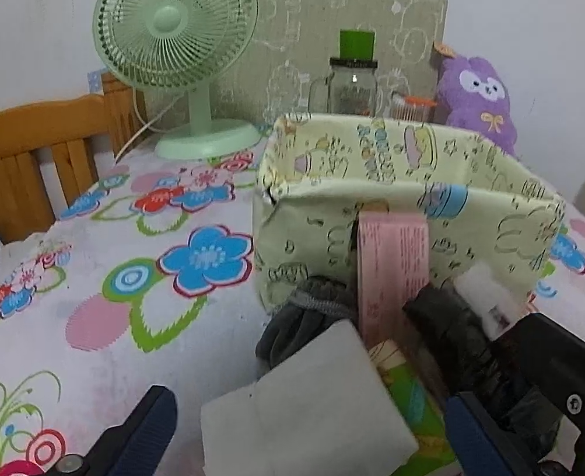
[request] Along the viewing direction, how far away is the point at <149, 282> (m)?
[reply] about 0.274 metres
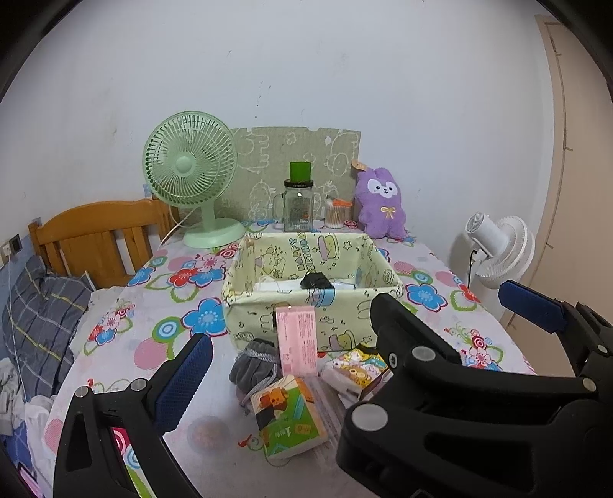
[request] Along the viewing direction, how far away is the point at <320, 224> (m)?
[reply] about 0.684 metres
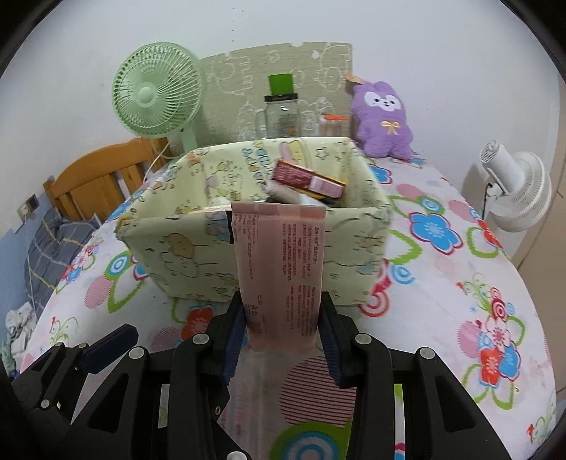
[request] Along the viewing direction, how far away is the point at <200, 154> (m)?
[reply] about 0.242 metres
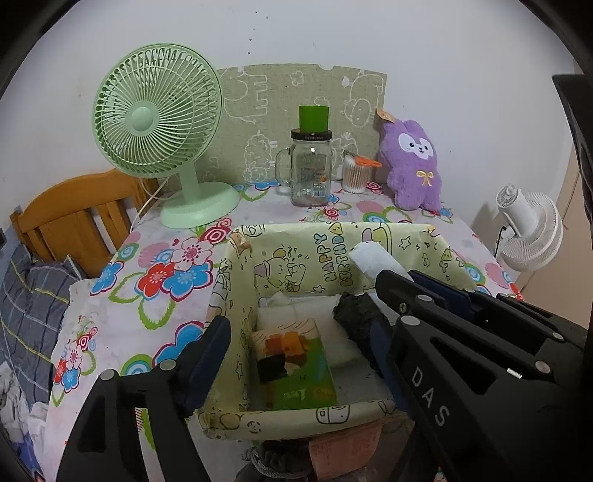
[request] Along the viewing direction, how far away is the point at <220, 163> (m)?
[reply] about 0.488 metres
